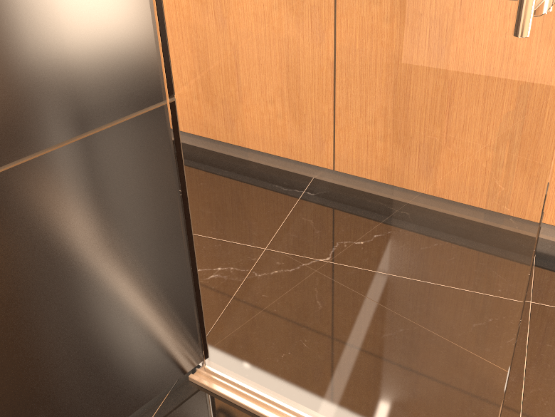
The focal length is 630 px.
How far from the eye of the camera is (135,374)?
1.78m

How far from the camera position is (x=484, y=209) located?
1.19 metres

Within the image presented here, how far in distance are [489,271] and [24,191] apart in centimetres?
96

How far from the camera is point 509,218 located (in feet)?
3.85

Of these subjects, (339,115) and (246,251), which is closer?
(339,115)

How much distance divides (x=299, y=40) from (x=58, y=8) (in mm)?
484

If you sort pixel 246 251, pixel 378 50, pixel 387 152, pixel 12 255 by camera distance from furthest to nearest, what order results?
1. pixel 246 251
2. pixel 12 255
3. pixel 387 152
4. pixel 378 50

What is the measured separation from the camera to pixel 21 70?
1219 mm

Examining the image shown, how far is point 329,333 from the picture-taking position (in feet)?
5.23

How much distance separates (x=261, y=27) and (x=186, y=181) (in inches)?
19.7

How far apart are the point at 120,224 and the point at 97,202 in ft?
0.33

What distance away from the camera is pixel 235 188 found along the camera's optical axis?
60.1 inches

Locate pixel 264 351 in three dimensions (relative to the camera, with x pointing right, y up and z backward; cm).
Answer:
(-4, -40, -178)

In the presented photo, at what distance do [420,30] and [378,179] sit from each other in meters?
0.32

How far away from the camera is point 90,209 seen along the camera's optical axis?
146 cm

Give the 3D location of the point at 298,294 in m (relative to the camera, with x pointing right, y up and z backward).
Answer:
(0.05, -0.22, -1.59)

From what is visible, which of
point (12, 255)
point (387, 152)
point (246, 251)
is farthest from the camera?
point (246, 251)

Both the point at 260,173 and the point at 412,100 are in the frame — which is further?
the point at 260,173

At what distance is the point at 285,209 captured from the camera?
1.47 meters

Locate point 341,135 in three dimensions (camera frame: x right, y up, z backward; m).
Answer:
(0.13, 0.15, -1.28)

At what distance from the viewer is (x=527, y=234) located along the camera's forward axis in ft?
3.83

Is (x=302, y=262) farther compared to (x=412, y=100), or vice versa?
(x=302, y=262)

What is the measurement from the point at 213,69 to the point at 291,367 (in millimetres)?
847
